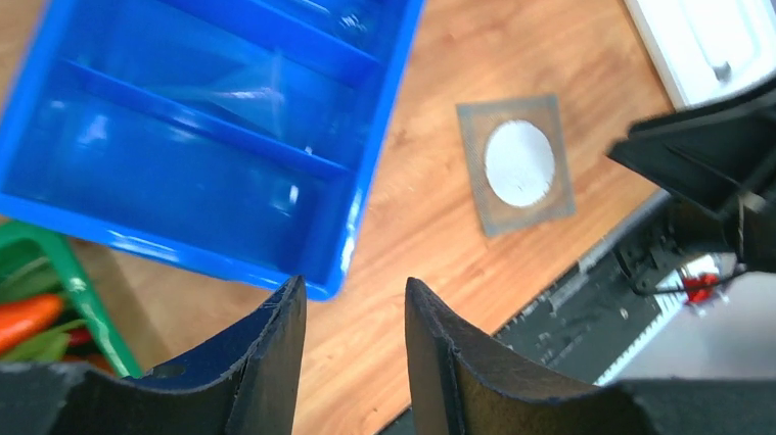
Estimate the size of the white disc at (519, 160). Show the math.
Physical size ≈ 8.5 cm
Endpoints: (519, 121), (519, 206)
Size in pixels = 206 − 121 = 85 px
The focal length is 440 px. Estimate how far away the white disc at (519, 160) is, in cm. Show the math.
Distance from the camera = focal length × physical size ÷ size in pixels = 440 × 8.5 ÷ 85 = 44.0 cm
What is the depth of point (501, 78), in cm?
43.1
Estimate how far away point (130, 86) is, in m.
0.259
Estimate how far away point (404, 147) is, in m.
0.391
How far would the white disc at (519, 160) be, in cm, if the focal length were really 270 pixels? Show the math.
Distance from the camera = focal length × physical size ÷ size in pixels = 270 × 8.5 ÷ 85 = 27.0 cm
